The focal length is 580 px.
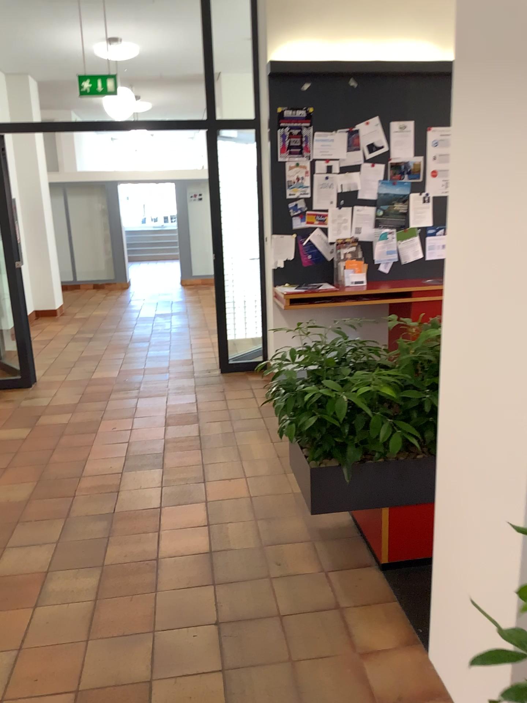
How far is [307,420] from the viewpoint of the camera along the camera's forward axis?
2.39 m

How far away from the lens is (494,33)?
1.45m

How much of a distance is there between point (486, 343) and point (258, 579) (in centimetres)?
158

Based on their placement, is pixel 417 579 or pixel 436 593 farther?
pixel 417 579

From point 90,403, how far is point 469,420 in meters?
3.83

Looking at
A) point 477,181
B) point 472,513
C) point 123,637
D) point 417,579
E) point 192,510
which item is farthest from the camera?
point 192,510

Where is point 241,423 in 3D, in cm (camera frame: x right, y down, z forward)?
(-16, 61, 446)

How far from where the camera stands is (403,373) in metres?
2.47

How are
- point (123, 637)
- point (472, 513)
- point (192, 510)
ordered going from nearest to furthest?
point (472, 513), point (123, 637), point (192, 510)

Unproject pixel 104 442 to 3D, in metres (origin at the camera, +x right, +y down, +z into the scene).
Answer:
(-1.12, 0.70, 4.12)

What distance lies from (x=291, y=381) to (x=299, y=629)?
0.98 meters

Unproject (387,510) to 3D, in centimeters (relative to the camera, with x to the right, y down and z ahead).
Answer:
(55, 73, 256)

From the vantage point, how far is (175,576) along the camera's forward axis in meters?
2.61

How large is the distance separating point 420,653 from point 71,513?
1938mm

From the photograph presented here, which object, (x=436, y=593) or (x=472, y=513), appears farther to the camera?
(x=436, y=593)

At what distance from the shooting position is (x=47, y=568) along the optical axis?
2691 millimetres

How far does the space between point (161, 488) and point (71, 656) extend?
1.31 meters

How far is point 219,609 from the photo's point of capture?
7.81 ft

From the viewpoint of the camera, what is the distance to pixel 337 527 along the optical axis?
2971 millimetres

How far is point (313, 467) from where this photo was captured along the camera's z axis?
8.13 feet

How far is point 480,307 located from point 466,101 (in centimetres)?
55

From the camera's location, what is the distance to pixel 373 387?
92.5 inches

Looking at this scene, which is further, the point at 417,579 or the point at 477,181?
the point at 417,579
